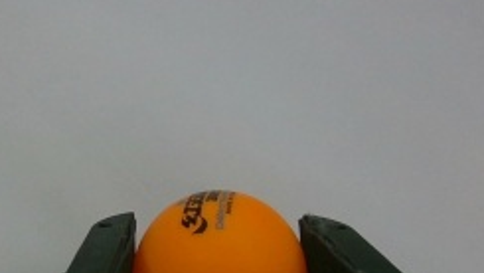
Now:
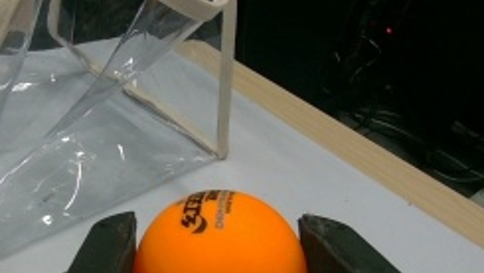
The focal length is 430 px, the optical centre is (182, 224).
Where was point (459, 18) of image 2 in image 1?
out of view
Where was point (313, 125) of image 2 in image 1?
out of view
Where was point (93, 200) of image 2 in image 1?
out of view
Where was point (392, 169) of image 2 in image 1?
out of view
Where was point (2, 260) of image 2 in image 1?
out of view
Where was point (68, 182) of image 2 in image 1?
out of view
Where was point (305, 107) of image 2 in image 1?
out of view
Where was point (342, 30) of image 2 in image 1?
out of view
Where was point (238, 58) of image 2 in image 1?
out of view
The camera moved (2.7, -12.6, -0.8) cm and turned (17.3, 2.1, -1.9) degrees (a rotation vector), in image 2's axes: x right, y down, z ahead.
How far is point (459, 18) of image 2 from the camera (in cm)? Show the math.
In image 1: out of view, so can't triangulate
Depth ≈ 138.9 cm
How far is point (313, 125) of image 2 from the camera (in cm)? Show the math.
In image 1: out of view, so can't triangulate
Depth ≈ 49.8 cm
